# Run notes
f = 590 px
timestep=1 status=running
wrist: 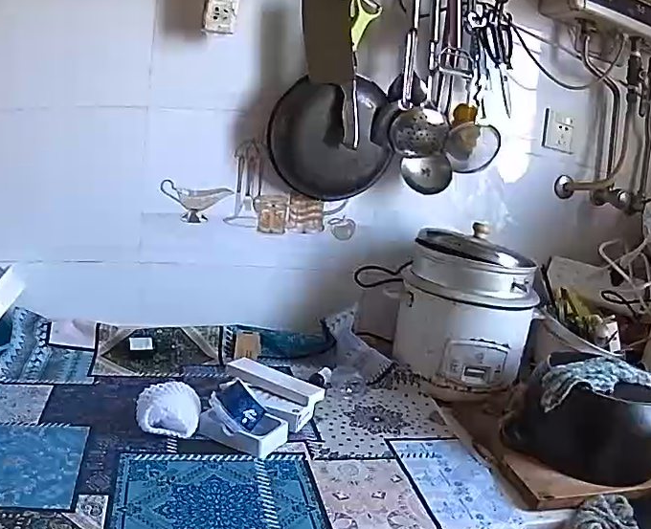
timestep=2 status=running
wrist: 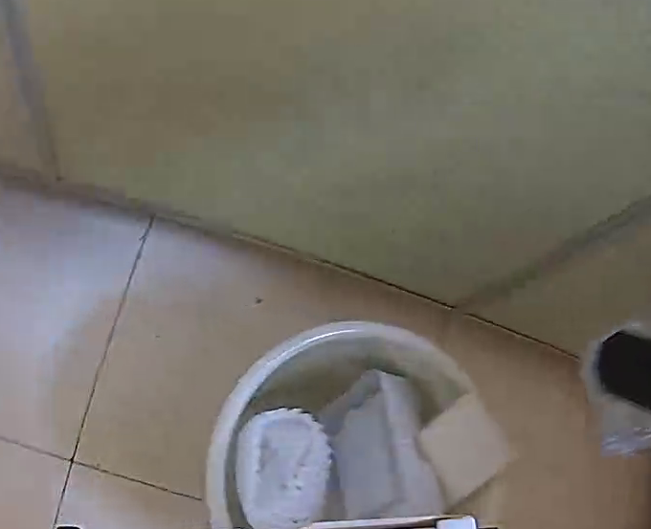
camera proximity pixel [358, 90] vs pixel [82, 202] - Pixel [358, 90].
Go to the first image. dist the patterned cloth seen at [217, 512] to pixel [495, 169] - 0.855 meters.
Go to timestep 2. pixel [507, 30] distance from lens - 0.224 meters.
